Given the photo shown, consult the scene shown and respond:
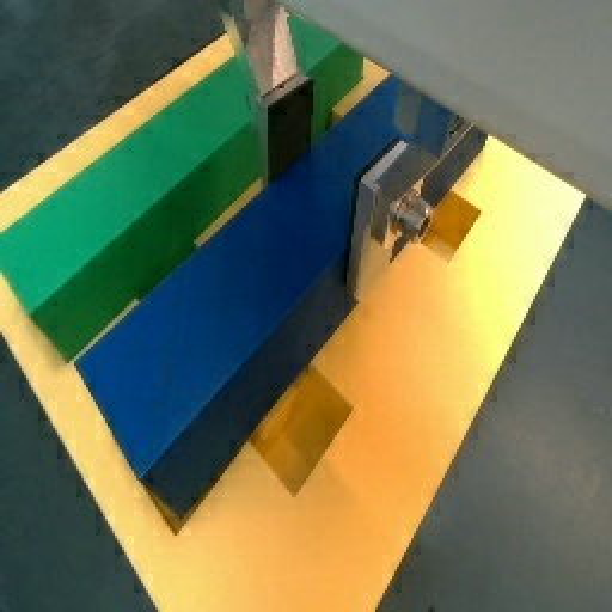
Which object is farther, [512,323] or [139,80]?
[139,80]

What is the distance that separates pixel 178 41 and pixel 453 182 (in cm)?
26.4

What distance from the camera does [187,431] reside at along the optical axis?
0.326 feet

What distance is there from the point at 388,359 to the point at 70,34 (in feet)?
0.987

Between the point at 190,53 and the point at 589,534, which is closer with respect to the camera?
the point at 589,534

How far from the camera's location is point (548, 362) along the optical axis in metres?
0.205

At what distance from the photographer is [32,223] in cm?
14.9

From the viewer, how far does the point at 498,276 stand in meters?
0.166

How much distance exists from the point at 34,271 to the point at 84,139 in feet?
0.328

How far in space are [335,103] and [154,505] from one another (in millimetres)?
183

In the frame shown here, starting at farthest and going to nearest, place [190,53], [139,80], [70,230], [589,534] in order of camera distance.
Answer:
1. [190,53]
2. [139,80]
3. [589,534]
4. [70,230]

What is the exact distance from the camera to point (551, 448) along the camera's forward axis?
0.185m

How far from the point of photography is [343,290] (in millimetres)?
138

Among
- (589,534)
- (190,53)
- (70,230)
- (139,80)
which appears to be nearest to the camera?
(70,230)

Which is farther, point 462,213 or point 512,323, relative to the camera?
point 462,213

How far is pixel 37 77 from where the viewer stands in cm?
27.1

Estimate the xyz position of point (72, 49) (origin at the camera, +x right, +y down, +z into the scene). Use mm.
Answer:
(-172, -149, 282)

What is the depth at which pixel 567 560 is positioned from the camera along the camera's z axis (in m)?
0.164

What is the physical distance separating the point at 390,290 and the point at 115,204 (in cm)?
11.9

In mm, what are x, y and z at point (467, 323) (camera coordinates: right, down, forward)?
(70, 5, 156)

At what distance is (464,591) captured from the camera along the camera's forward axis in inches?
6.32

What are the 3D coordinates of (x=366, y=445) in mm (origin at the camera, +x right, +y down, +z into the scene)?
(25, 37, 136)

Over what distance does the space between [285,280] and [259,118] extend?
0.046 metres
